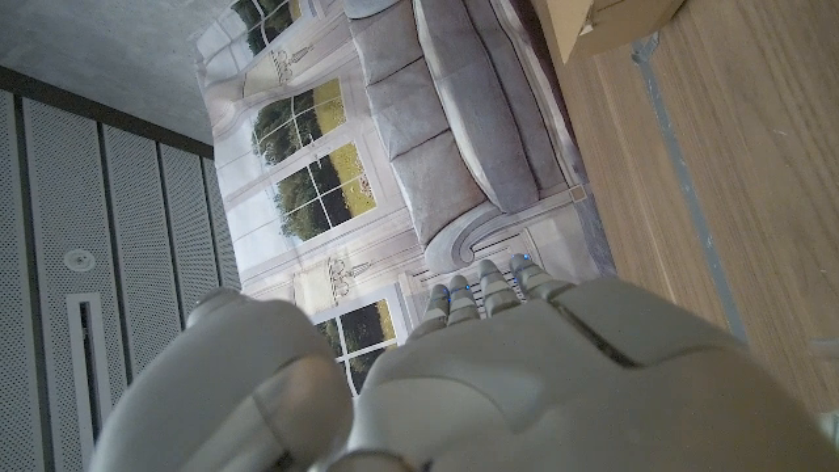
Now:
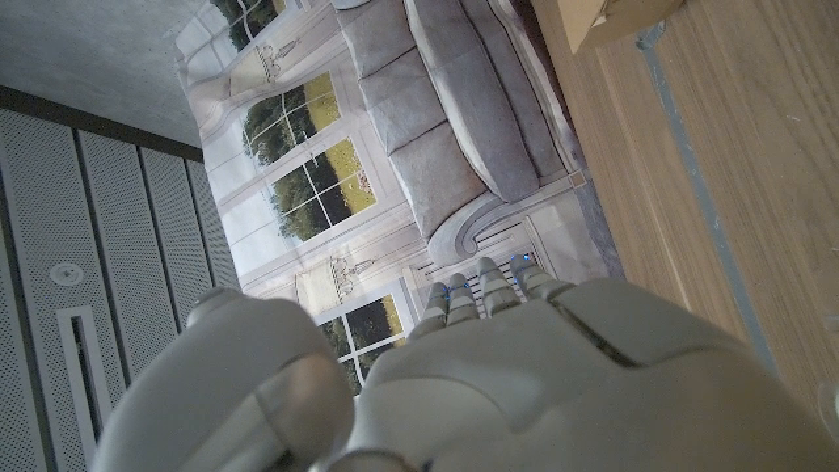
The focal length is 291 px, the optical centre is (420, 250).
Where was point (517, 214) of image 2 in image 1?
[515, 225]
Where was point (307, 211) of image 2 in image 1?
[309, 212]
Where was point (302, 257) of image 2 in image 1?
[301, 257]
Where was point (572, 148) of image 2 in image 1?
[573, 162]
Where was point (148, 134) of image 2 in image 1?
[168, 131]
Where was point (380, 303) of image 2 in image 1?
[375, 307]
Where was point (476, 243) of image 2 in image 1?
[473, 252]
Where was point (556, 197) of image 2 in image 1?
[555, 210]
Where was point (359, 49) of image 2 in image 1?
[369, 56]
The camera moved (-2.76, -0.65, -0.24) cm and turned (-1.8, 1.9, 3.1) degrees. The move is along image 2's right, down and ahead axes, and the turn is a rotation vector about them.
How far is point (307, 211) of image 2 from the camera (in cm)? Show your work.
Same point in image 1: (309, 212)
Lens distortion: small
Without the rotation = (309, 212) rotated by (1.8, -1.9, -3.1) degrees = (295, 209)
Shift in x = 295 − 307 = -12 px
Pixels from centre = 295 − 420 = -125 px
Depth = (focal length × move right − pixels from centre × move ahead) / shift = (291 × (-2.76) − (-125) × (-0.24)) / (-12) = (-803.16 − 30) / (-12) = -833.16 / (-12) = 69.4 cm
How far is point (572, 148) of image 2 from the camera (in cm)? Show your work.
Same point in image 1: (573, 162)
Lens distortion: small, but non-square pixels can throw off triangulation
Depth ≈ 56.1 cm
